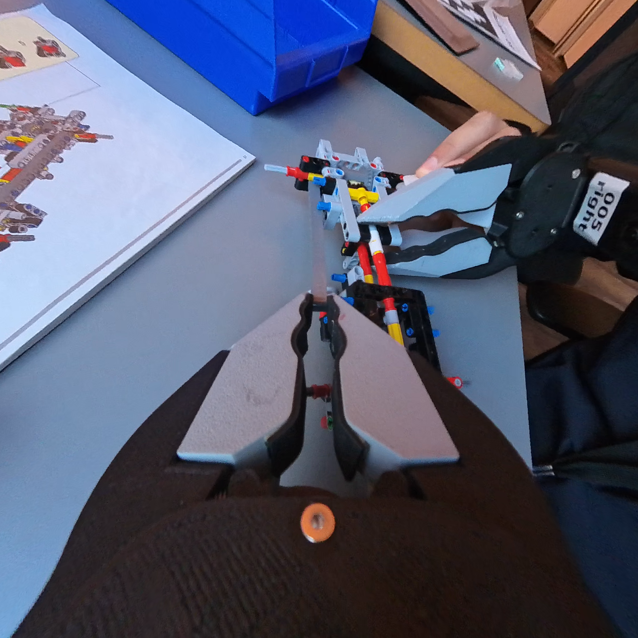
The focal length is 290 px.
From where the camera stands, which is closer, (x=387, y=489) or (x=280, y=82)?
(x=387, y=489)

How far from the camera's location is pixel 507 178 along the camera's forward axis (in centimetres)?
18.9

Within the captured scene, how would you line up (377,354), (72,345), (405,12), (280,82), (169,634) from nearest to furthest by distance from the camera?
(169,634), (377,354), (72,345), (280,82), (405,12)

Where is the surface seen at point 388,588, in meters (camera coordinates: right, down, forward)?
(0.011, 0.040, 0.042)

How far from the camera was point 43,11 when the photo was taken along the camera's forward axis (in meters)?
0.230

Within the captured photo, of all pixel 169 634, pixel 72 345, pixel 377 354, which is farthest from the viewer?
pixel 72 345

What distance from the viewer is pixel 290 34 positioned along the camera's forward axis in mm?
377

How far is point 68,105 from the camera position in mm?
206

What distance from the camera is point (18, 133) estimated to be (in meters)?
0.182

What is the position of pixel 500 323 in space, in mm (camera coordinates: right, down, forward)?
(183, 5, 285)

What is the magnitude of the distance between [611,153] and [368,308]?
107.8 centimetres

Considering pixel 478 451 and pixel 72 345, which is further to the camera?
pixel 72 345

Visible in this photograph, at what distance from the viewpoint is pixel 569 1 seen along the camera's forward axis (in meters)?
4.378

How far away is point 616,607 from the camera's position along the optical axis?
0.178 meters

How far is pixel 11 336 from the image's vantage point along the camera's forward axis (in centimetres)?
13.6

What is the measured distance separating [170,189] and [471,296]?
11.05 inches

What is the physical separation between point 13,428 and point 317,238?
0.175 m

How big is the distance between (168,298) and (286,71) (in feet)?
0.739

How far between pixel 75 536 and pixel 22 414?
11.6 cm

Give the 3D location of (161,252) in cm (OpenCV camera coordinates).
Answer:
(-10.2, -4.3, 18.8)

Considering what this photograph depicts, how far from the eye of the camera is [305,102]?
32.7cm

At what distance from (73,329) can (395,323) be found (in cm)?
17.4
